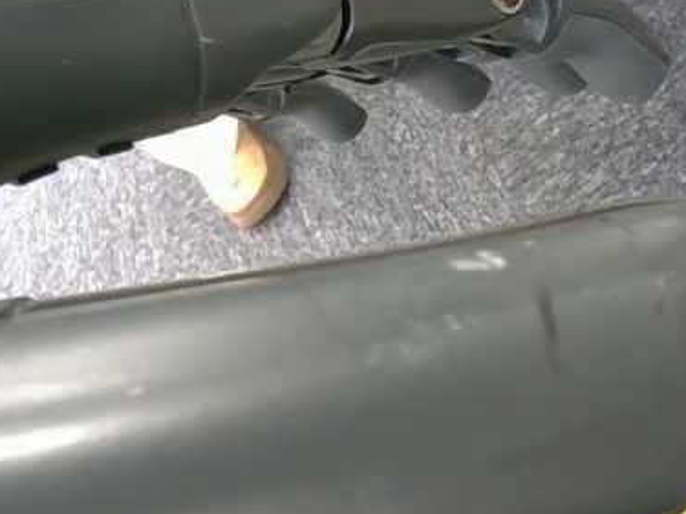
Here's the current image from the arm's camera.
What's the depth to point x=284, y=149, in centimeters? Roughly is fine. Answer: 107 cm
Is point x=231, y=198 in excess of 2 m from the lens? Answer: No
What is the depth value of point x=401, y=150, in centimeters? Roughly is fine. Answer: 94 cm
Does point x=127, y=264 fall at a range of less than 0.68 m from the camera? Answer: No
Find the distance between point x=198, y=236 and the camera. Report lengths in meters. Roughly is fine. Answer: 1.11 m
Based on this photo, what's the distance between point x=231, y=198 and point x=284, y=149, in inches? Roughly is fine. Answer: 4 in
